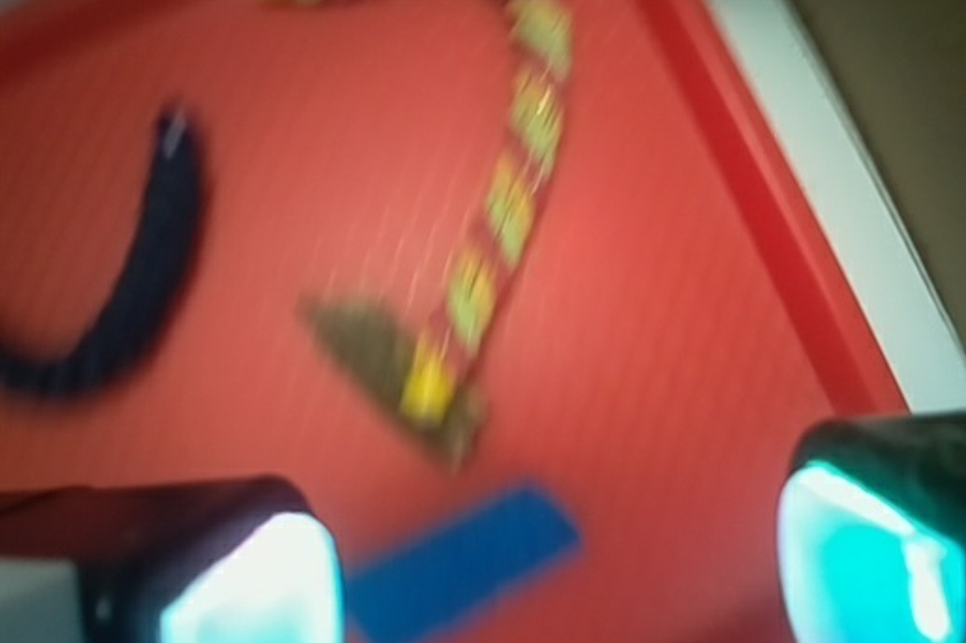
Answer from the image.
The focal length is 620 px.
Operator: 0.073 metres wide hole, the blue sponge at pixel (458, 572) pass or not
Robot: yes
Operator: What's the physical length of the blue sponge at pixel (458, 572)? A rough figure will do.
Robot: 0.08 metres
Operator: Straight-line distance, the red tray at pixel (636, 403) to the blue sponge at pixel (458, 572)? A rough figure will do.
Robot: 0.08 metres
